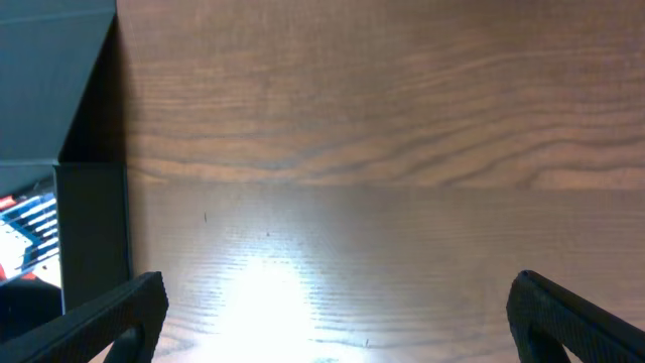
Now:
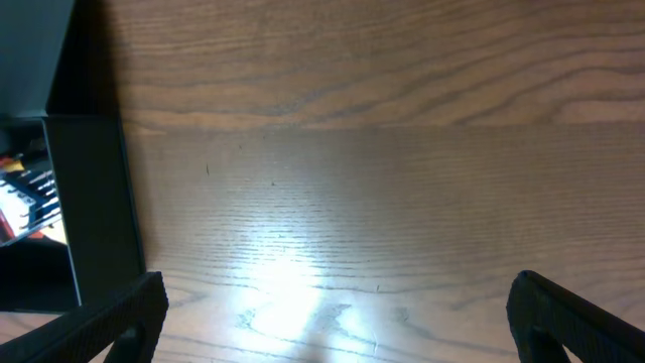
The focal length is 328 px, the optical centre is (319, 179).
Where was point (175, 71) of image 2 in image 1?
[182, 124]
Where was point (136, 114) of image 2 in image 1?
[141, 162]
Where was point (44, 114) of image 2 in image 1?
[56, 163]
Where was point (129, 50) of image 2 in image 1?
[140, 104]
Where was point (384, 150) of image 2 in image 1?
[375, 207]
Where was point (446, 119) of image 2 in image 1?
[433, 180]
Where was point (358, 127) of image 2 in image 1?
[351, 184]
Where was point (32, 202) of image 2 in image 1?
[29, 243]
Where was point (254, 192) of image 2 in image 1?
[249, 241]
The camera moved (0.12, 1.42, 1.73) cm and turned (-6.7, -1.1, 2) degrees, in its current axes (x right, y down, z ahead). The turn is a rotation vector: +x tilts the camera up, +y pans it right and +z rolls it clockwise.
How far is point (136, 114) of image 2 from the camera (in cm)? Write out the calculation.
Same point in image 1: (141, 162)
Lens distortion: small
With the camera's turn undone = (141, 162) rotated by (6.7, 1.1, -2) degrees = (146, 130)
Parallax in y = 130 − 114 = 16 px
Pixels from centre = 130 − 179 = -49 px
Depth = (focal length × move down − pixels from centre × move ahead) / parallax = (328 × 1.42 − (-49) × 1.73) / 16 = (465.76 − (-84.77)) / 16 = 550.53 / 16 = 34.4 cm
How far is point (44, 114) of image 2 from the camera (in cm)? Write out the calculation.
Same point in image 1: (56, 163)
Lens distortion: small
With the camera's turn undone = (56, 163) rotated by (6.7, 1.1, -2) degrees = (62, 134)
Parallax in y = 134 − 114 = 20 px
Pixels from centre = 134 − 179 = -45 px
Depth = (focal length × move down − pixels from centre × move ahead) / parallax = (328 × 1.42 − (-45) × 1.73) / 20 = (465.76 − (-77.85)) / 20 = 543.61 / 20 = 27.2 cm
